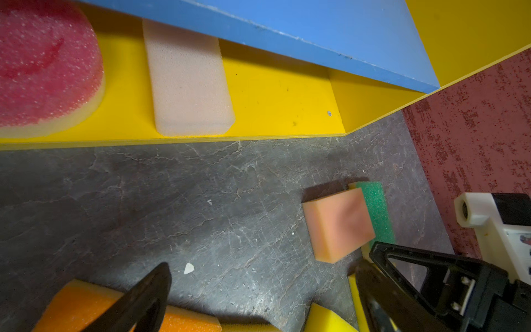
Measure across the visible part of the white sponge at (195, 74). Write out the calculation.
Real span ≈ 7.1 cm
Edge pixels: (151, 81), (224, 71)
Span in pixels = sqrt((224 - 151)^2 + (81 - 71)^2) = 74 px
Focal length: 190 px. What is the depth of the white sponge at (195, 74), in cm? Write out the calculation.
Depth = focal length * real span / span in pixels = 190 * 7.1 / 74 = 18.2 cm
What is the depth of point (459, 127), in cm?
47.7
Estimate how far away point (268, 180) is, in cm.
24.1
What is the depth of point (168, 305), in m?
0.156
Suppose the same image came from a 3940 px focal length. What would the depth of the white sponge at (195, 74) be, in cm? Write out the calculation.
Depth = focal length * real span / span in pixels = 3940 * 7.1 / 74 = 378.0 cm
